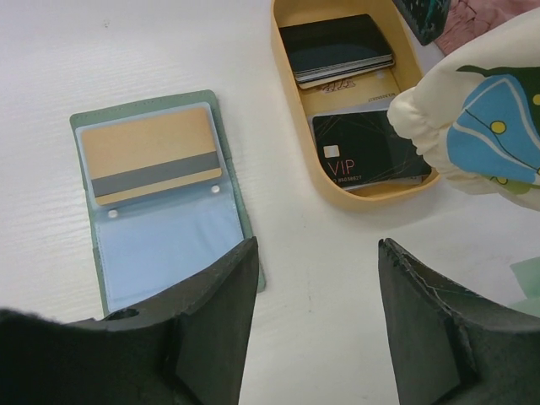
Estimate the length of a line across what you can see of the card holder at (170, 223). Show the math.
True span ≈ 10.2 cm
Edge pixels: (89, 214), (237, 184)
Apparent span = √((237 - 89)² + (214 - 184)²) = 151 px
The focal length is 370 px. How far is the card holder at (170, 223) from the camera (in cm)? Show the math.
Depth = focal length · true span / apparent span = 370 · 10.2 / 151 = 25.0 cm
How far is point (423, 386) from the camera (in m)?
0.085
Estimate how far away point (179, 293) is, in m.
0.089
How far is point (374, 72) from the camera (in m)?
0.305
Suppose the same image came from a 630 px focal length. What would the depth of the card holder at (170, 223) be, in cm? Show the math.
Depth = focal length · true span / apparent span = 630 · 10.2 / 151 = 42.6 cm
